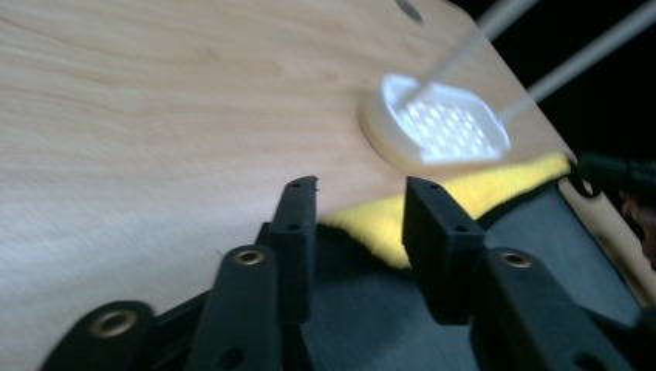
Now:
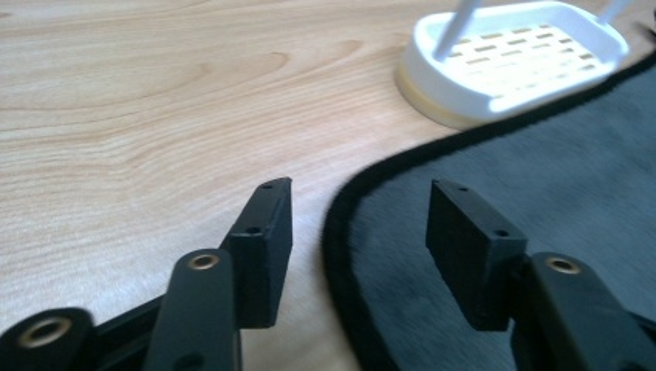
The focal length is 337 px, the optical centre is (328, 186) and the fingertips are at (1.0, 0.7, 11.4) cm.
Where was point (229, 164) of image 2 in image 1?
[224, 141]
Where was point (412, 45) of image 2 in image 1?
[379, 94]
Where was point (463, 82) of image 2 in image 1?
[409, 133]
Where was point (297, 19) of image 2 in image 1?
[291, 38]
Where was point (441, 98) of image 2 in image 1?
[391, 139]
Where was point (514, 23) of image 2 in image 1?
[445, 100]
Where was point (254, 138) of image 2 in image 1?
[246, 126]
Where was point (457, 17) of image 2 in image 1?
[417, 86]
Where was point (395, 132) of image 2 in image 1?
[351, 154]
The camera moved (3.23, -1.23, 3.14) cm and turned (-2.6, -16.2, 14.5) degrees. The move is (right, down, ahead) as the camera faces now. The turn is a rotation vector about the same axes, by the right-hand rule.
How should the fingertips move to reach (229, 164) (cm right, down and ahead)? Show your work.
Match in image 1: (224, 141)
Lens distortion: small
With the camera's turn undone = (224, 141) rotated by (2.6, 16.2, -14.5) degrees = (312, 143)
Parallax in x = 312 - 229 = 83 px
Pixels from centre = 312 - 328 = -16 px
Depth = (focal length × move right - pixels from centre × move ahead) / parallax = (337 × 3.23 - (-16) × 3.14) / 83 = (1088.51 - (-50.24)) / 83 = 1138.75 / 83 = 13.7 cm
Right of the camera = (x - centre x) × depth / focal length = (229 - 328) × 13.7 / 337 = -4.0 cm
Down from the camera = (y - centre y) × depth / focal length = (164 - 186) × 13.7 / 337 = -0.9 cm
Offset = (right, down, depth) - fingertips = (-4.0, -0.9, 13.7) - (1.0, 0.7, 11.4) = (-5.0, -1.6, 2.3) cm
Between the fingers? no
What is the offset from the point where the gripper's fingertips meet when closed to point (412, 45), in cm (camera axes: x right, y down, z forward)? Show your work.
Match in image 1: (379, 94)
Lens distortion: small
With the camera's turn undone = (379, 94) rotated by (2.6, 16.2, -14.5) degrees = (454, 46)
Parallax in x = 454 - 412 = 42 px
Pixels from centre = 454 - 328 = 126 px
Depth = (focal length × move right - pixels from centre × move ahead) / parallax = (337 × 3.23 - 126 × 3.14) / 42 = (1088.51 - 395.64) / 42 = 692.87 / 42 = 16.5 cm
Right of the camera = (x - centre x) × depth / focal length = (412 - 328) × 16.5 / 337 = 4.1 cm
Down from the camera = (y - centre y) × depth / focal length = (45 - 186) × 16.5 / 337 = -6.9 cm
Offset = (right, down, depth) - fingertips = (4.1, -6.9, 16.5) - (1.0, 0.7, 11.4) = (3.1, -7.6, 5.1) cm
Between the fingers? no
